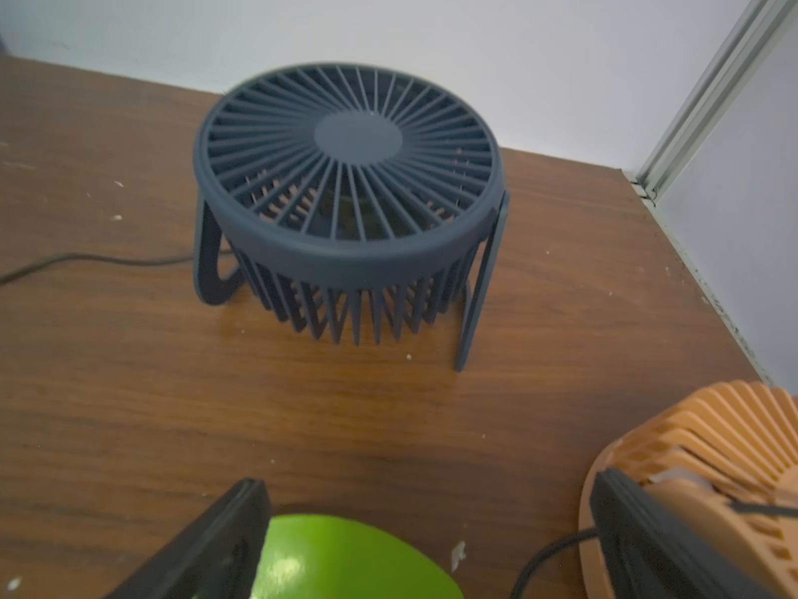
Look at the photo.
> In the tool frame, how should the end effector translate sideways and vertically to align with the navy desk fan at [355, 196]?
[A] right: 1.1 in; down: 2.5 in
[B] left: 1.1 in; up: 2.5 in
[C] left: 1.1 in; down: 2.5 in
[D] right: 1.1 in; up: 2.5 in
B
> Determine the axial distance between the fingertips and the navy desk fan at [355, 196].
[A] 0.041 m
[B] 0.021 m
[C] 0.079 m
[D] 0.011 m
C
